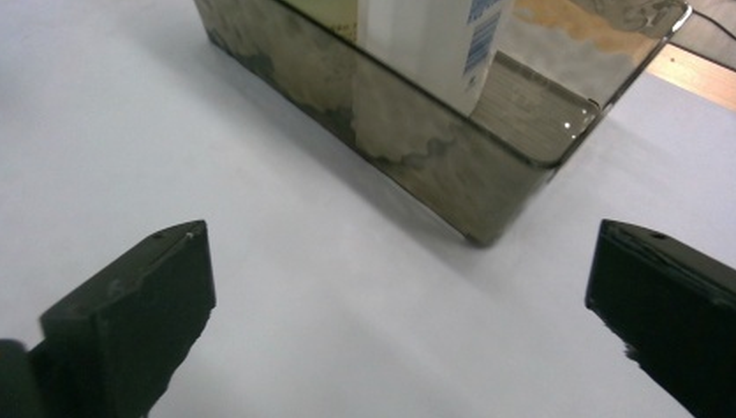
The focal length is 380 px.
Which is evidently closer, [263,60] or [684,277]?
[684,277]

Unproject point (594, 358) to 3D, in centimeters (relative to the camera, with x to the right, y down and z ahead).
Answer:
(10.8, 7.2, 18.2)

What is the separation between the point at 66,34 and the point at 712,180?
0.46 m

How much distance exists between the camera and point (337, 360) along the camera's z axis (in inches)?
6.97

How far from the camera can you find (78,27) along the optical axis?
29.1cm

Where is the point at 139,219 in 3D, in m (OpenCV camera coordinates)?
(-0.127, 0.006, 0.211)

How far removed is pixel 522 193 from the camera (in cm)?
15.7

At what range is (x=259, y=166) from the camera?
23.1cm

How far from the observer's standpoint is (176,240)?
7.5 centimetres

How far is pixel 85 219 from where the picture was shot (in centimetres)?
20.9

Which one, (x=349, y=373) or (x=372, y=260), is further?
(x=372, y=260)

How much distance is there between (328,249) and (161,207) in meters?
0.10

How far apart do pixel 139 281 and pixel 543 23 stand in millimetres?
285

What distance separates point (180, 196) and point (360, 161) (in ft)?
0.35

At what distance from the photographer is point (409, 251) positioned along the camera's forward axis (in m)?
0.21

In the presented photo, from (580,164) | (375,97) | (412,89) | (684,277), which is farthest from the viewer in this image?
(580,164)

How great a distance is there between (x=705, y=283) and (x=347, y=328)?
0.479 feet

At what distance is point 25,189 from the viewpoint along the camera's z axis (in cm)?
21.8

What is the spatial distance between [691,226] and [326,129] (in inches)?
8.81

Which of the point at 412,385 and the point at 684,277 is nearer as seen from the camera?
the point at 684,277

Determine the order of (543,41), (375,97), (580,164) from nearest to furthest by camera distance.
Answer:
1. (375,97)
2. (580,164)
3. (543,41)

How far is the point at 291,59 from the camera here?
0.710ft

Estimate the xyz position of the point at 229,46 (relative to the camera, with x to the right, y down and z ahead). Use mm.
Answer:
(-97, -114, 267)
